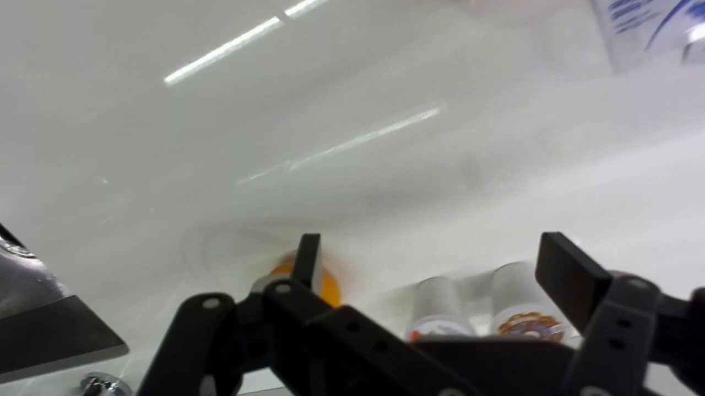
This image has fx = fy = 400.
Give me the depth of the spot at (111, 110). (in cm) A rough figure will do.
I'd estimate 26 centimeters.
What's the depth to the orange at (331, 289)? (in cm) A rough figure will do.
Roughly 30 centimeters.
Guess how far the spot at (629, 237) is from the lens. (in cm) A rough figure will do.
It's 26 centimeters away.
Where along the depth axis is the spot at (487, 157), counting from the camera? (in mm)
245 millimeters.
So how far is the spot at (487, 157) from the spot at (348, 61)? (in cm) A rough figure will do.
Around 10 centimeters.
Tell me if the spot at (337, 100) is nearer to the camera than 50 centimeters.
yes
